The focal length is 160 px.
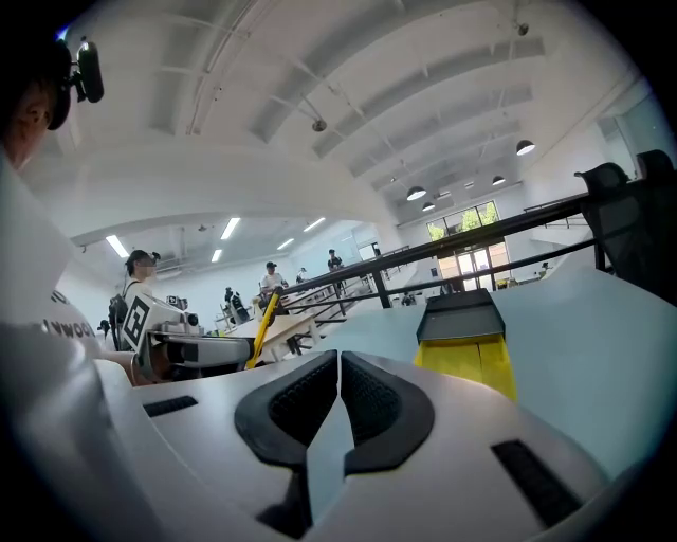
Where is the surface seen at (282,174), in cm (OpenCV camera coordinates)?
(-108.3, -188.0, 276.8)

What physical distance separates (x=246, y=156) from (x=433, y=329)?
11.134 ft

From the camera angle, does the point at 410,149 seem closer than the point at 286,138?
No

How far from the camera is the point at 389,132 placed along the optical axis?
9.377 feet

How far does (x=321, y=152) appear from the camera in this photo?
3076mm

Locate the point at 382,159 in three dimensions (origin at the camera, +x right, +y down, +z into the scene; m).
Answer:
(1.132, -2.894, 3.620)

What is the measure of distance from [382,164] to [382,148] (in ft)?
1.791

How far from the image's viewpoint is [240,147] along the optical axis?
212.1cm

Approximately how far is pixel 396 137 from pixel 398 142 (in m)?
0.186

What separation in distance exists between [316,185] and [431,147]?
10.610ft

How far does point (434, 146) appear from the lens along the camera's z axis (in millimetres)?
3271

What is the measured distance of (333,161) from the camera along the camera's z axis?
3598 millimetres

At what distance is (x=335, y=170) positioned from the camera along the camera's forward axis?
3.679 meters

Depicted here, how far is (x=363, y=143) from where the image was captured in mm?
3095

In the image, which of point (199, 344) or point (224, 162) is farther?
point (224, 162)

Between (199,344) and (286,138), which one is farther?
(286,138)

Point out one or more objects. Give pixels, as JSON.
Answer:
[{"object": "drawer", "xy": [472, 359]}, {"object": "knife", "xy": [263, 327]}]

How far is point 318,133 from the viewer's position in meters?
2.612
